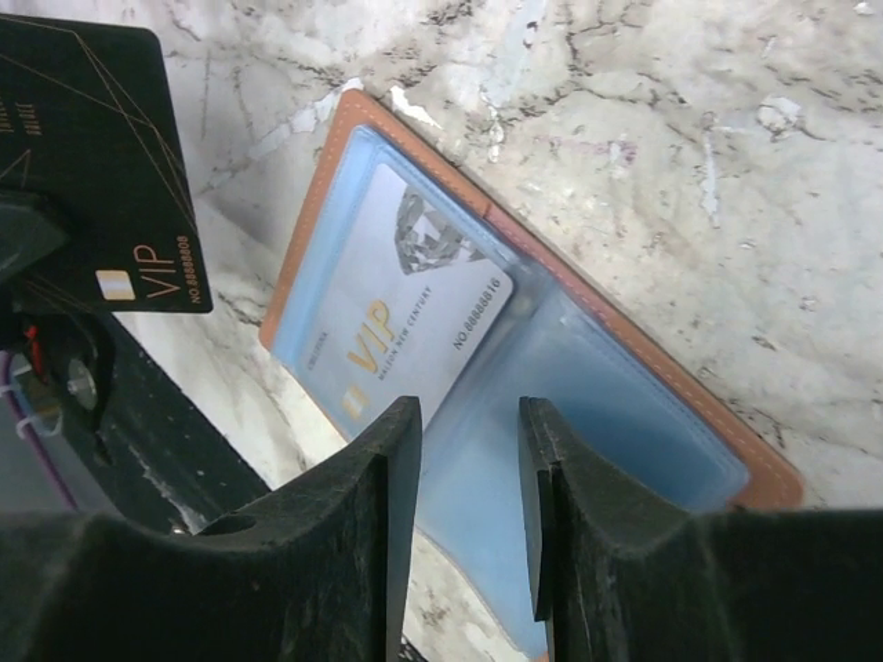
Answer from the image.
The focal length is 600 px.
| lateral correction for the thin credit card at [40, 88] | Left 10.0 cm. |
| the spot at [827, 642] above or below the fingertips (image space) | Below. |
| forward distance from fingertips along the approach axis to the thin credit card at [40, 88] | 5.3 cm. |
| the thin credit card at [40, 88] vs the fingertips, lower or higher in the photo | Higher. |
